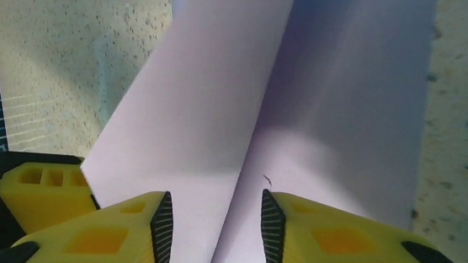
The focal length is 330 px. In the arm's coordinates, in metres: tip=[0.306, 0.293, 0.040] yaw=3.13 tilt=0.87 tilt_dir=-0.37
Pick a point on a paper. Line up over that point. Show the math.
Paper: pixel (176, 136)
Where the gripper would land: (284, 173)
Offset right in the image ~ -0.019 m
Offset up in the image ~ 0.017 m
Image right, in the arm's axes = (cos(yaw), sin(yaw)) = (cos(3.13), sin(3.13)) = (-1.000, 0.012)
Image up, in the arm's axes = (-sin(yaw), cos(yaw)) = (-0.012, -1.000)
Move = offset right * image right + offset up * image up = -0.019 * (-1.000, 0.012) + 0.017 * (-0.012, -1.000) = (0.019, -0.017) m
Goal = tip + move = (0.306, 0.293) + (0.019, -0.017) = (0.325, 0.276) m
Length of the move = sqrt(0.019**2 + (-0.017)**2) = 0.025 m
Lined up already (within 0.02 m)? 0.025 >= 0.02, so no
